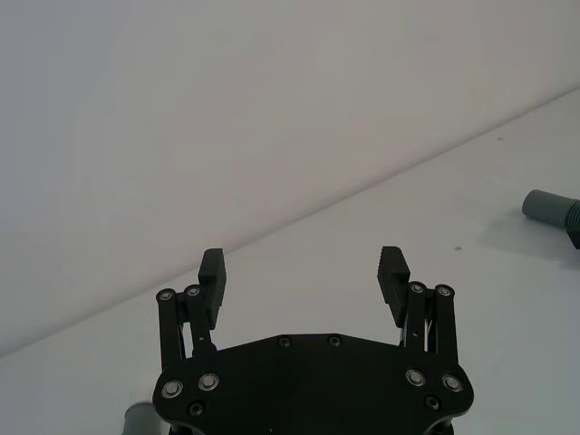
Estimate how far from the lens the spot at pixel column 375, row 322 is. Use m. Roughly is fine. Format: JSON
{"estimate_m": 0.29}
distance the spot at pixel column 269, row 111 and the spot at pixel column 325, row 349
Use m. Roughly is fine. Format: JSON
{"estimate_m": 0.32}
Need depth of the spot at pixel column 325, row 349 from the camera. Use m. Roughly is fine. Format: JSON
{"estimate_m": 0.11}
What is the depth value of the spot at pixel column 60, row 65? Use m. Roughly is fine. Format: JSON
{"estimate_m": 0.29}
